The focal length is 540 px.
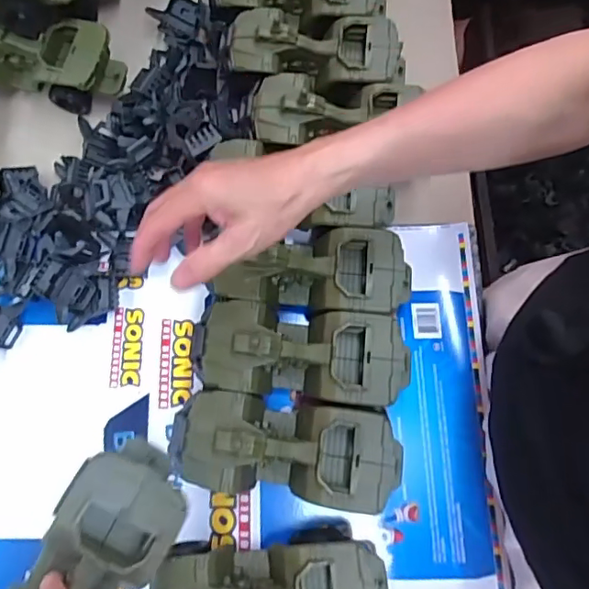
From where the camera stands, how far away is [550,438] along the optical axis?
1.171ft

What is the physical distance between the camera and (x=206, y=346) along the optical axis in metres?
0.469

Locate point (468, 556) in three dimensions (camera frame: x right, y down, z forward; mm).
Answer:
(151, 229, 505)

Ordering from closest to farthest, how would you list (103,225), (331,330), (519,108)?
(519,108)
(331,330)
(103,225)

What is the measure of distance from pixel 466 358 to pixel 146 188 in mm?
359

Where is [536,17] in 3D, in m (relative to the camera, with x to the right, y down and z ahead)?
(0.597, -0.687, 1.341)

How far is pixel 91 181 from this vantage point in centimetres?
52.6

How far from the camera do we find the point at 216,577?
1.413 ft

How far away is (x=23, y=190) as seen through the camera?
0.538 m

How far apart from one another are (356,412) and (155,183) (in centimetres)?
30.6

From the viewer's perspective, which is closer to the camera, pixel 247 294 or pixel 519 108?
pixel 519 108

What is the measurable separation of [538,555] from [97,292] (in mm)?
417

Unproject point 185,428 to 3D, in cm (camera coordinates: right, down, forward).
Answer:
(-9.2, 11.2, 45.4)

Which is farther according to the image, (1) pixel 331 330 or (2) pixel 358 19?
(2) pixel 358 19

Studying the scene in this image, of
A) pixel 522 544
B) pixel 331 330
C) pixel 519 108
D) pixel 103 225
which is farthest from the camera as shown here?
pixel 103 225

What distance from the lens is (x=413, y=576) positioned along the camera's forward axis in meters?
0.498

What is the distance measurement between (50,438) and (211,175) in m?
0.328

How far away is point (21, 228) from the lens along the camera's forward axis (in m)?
0.517

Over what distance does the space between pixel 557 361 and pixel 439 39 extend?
2.489ft

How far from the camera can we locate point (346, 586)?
435 mm

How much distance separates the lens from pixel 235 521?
0.500 m

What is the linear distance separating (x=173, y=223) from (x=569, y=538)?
0.303 meters
